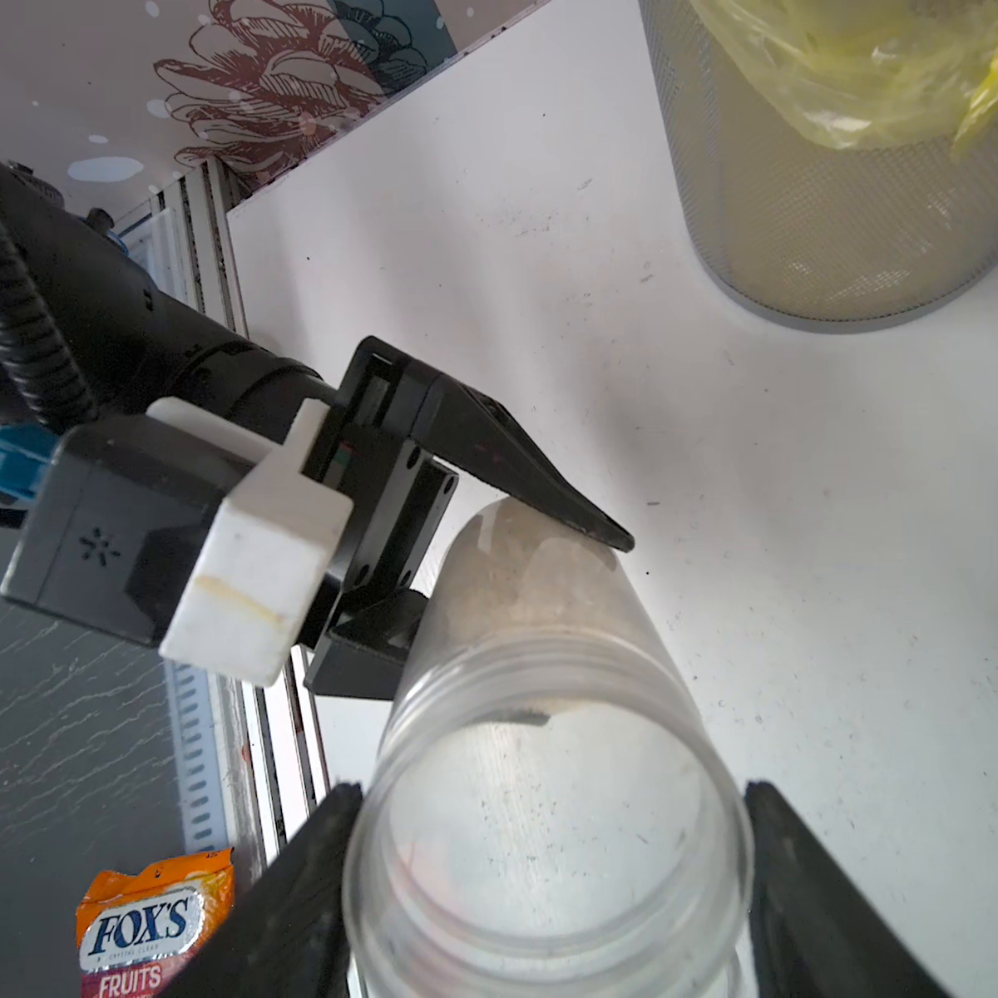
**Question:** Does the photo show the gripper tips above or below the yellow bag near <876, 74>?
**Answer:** Below.

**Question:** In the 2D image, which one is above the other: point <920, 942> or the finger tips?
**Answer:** The finger tips.

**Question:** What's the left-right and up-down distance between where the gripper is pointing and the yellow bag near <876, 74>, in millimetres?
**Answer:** 100 mm right / 119 mm up.

